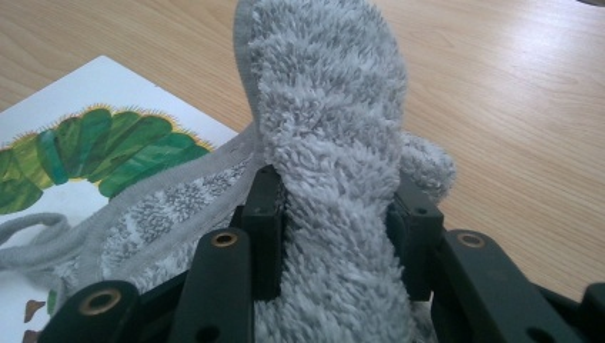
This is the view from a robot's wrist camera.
(1) What's the spatial distance between the grey fleece cloth seen at 324,150 and the point at 214,19? Round it. Write numbers in words.
Solution: Twenty centimetres
(2) Of the grey fleece cloth seen at 324,150 and the point at 40,205, which is a longer way from the camera?
Solution: The point at 40,205
(3) How far away does the point at 214,19 sit from the point where this was shot? Round it. Write numbers in words.
Solution: Twenty-four centimetres
